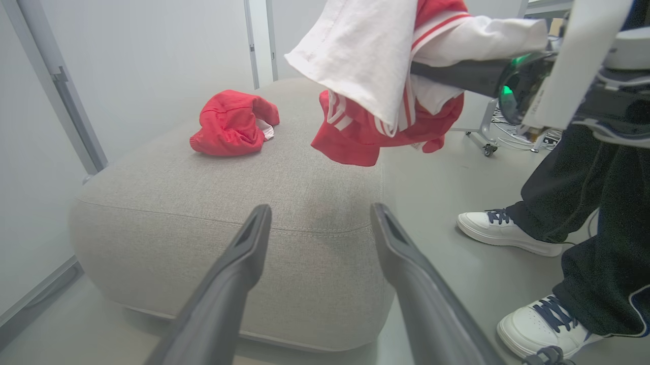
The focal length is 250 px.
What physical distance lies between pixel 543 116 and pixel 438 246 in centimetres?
62.6

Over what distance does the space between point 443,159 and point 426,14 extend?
107.0cm

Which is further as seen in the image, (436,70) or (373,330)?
(373,330)

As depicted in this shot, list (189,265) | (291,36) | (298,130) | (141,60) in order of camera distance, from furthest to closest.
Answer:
(291,36), (141,60), (298,130), (189,265)

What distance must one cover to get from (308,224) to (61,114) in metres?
0.66

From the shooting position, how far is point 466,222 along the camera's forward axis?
0.70 meters

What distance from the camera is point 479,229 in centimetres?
67.7

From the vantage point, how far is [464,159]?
1.11 m

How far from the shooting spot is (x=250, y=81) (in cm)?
140.5

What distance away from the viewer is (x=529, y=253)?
2.128ft

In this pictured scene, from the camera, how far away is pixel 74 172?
58.4 cm

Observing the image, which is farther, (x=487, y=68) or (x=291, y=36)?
(x=291, y=36)

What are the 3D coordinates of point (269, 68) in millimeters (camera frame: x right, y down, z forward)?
(-300, -592, 1356)

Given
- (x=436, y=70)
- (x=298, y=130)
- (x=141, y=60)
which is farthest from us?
(x=141, y=60)

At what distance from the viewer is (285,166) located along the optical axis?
0.38 m

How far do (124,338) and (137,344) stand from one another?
39mm

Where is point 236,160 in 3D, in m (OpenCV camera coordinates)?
(-0.138, -0.024, 0.392)

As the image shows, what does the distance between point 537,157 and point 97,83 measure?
1.66 meters

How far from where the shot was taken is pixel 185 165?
1.289 ft

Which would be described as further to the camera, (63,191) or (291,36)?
(291,36)

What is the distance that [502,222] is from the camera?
0.66 m

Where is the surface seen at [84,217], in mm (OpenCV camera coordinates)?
(-363, 63, 360)

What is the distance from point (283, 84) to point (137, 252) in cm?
70.3
